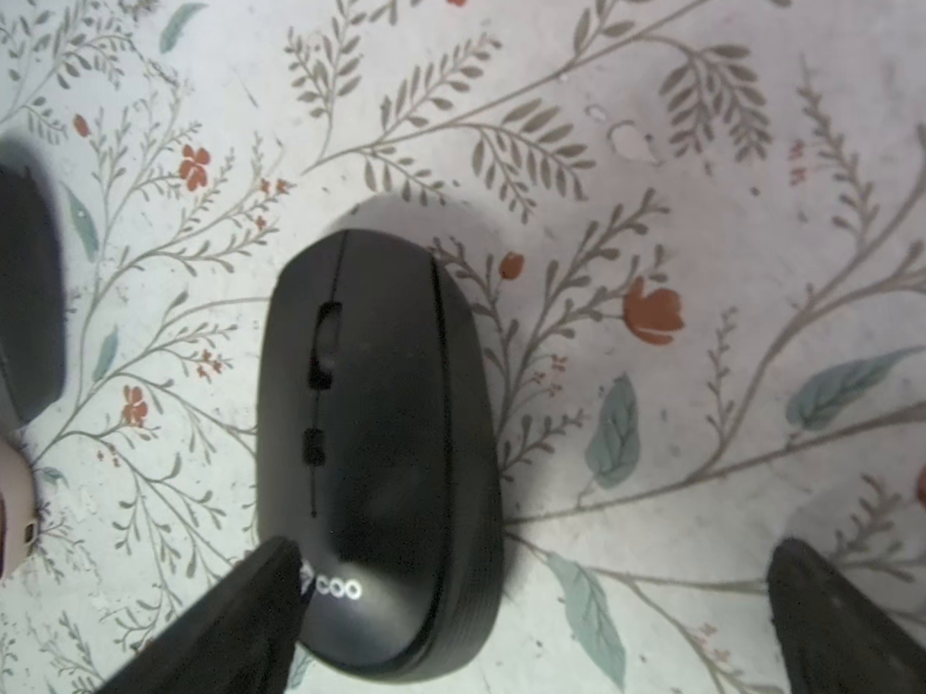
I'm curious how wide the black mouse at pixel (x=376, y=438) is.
5.5 cm

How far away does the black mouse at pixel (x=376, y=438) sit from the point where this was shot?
10.3 cm

